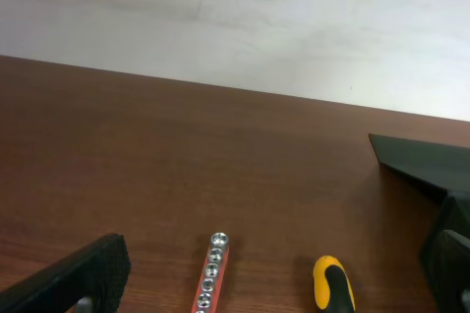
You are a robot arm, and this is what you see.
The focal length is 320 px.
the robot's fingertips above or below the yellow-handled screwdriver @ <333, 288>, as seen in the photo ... Above
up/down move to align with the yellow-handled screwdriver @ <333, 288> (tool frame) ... Down: 13.9 cm
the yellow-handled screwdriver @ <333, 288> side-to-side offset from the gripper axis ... Right: 3.9 cm
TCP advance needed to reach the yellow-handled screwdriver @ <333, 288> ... 9.6 cm
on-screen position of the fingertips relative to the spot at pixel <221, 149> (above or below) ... Below
